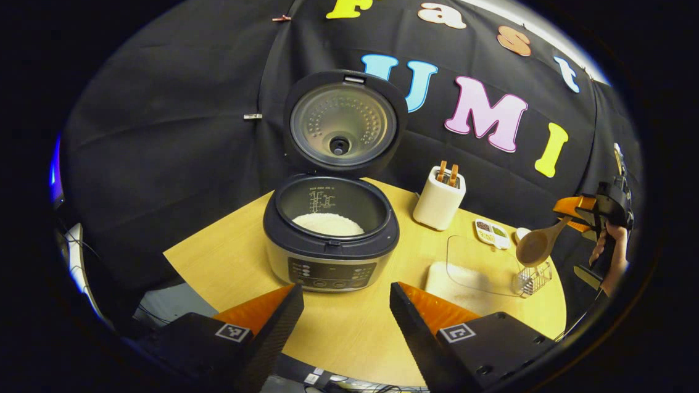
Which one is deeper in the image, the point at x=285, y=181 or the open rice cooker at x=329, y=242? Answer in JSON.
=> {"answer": "point at x=285, y=181"}
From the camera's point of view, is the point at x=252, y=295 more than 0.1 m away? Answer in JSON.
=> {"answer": true}
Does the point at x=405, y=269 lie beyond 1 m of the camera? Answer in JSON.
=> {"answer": false}
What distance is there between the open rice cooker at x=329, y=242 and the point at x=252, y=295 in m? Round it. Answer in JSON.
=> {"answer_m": 0.20}
